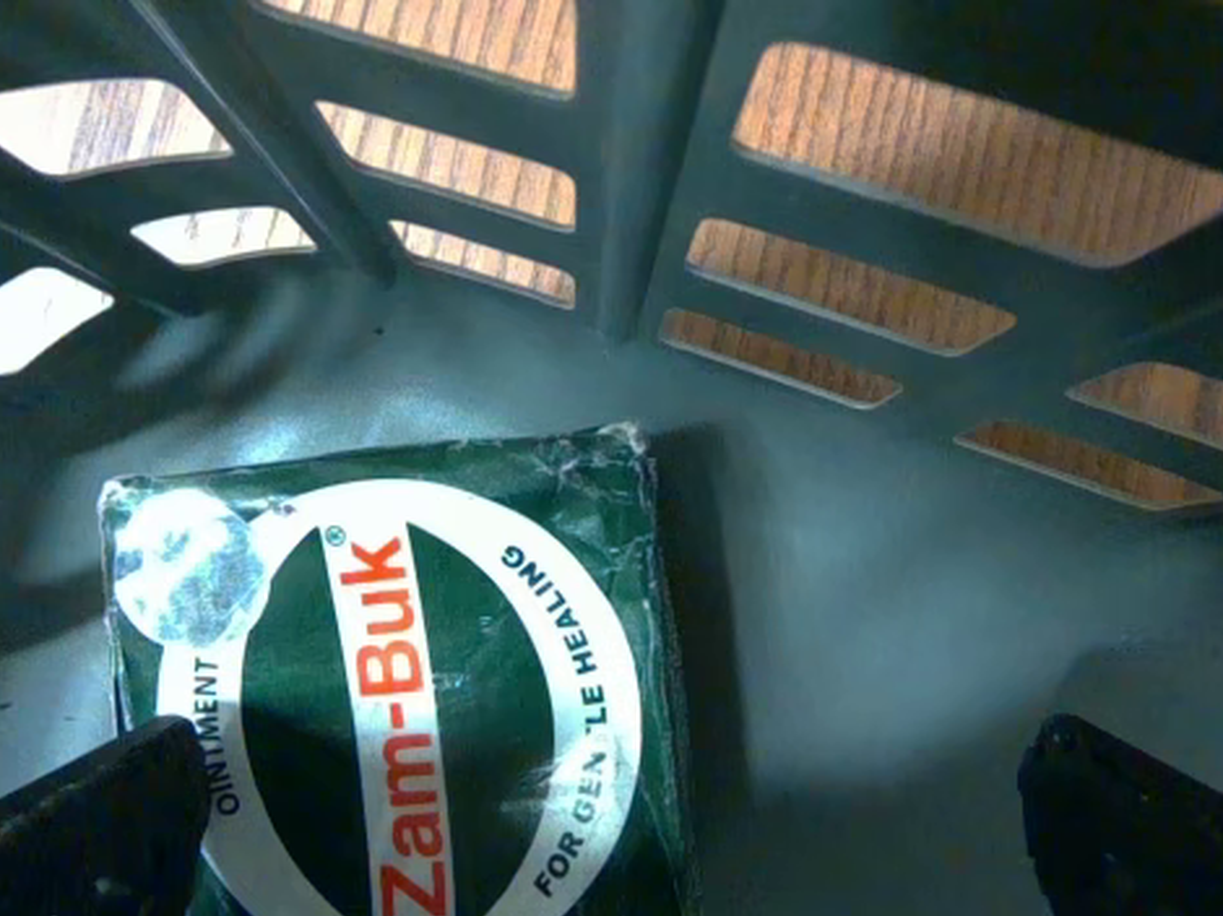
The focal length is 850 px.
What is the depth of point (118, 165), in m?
0.085
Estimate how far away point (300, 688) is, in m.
0.096
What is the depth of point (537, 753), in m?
0.095
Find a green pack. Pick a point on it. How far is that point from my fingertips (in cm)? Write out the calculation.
Where the fingertips would meet: pixel (598, 768), depth ≈ 9.5 cm
Green pack: pixel (396, 599), depth ≈ 9.6 cm
Ahead = object depth − fingertip depth = 9.6 − 9.5 = 0.1 cm
Right of the fingertips ≈ -2.3 cm
Down from the fingertips ≈ -1.9 cm
Distance = √(ahead² + right² + down²) = √(0.1² + (-2.3)² + (-1.9)²) = 3.0 cm
